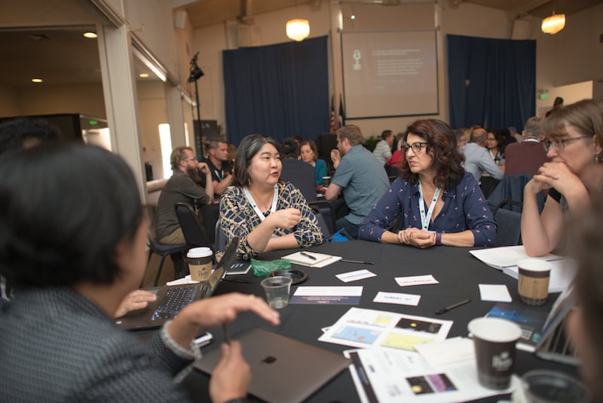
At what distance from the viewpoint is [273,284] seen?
139 centimetres

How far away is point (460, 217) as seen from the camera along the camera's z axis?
7.70 ft

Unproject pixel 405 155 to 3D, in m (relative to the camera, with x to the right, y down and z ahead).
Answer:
(0.64, -0.28, 2.51)

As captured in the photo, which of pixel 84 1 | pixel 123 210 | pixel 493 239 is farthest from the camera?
pixel 84 1

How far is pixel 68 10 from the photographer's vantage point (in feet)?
12.0

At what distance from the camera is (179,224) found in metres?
3.78

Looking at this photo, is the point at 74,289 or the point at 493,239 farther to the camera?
the point at 493,239

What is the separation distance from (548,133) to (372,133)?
8.62 m

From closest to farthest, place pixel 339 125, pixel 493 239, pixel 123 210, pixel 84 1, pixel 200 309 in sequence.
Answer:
1. pixel 123 210
2. pixel 200 309
3. pixel 493 239
4. pixel 84 1
5. pixel 339 125

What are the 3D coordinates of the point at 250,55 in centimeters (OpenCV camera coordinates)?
(-125, -359, 1014)

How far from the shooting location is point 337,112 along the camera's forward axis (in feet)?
33.3

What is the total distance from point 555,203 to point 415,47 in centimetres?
922

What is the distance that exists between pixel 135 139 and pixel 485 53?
9.70m

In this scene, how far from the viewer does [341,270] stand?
5.69 feet

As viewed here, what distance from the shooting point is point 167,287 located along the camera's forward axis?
1.63 metres

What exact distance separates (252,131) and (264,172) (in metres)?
8.28

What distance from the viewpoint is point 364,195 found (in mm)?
4043

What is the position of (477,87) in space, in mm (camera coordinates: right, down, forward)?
(4605, -2968, 10766)

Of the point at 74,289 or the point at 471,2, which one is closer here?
the point at 74,289

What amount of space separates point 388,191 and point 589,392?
2016 mm

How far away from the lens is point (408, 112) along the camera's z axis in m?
10.3

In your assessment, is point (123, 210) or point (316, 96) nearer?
point (123, 210)

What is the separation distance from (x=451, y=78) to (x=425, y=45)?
1048 millimetres
